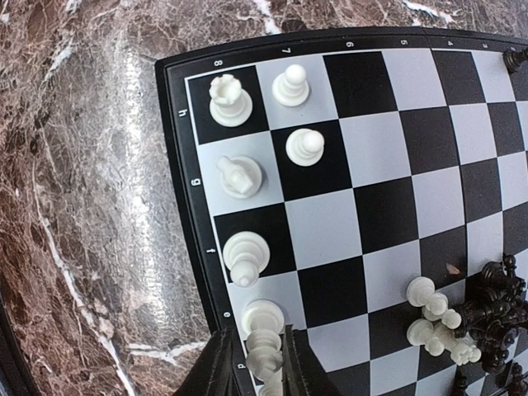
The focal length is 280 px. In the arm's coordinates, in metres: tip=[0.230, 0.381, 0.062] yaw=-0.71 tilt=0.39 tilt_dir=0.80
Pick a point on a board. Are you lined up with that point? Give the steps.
Board: pixel (415, 190)
Where the gripper would land: (257, 338)
Offset right in the picture: about 0.076 m
Offset up in the picture: about 0.054 m
Picture right, in the arm's axes = (cos(yaw), sin(yaw)) = (cos(-0.71), sin(-0.71)) = (0.758, -0.652)
Picture up, in the arm's axes = (-sin(yaw), cos(yaw)) = (0.652, 0.758)
Move = offset right * picture right + offset up * picture up = 0.076 * (0.758, -0.652) + 0.054 * (0.652, 0.758) = (0.093, -0.009) m
Target = tip + move = (0.230, 0.381) + (0.093, -0.009) = (0.323, 0.372) m
Distance to move = sqrt(0.093^2 + (-0.009)^2) = 0.093 m
Lined up (within 0.02 m)? 0.093 >= 0.02, so no
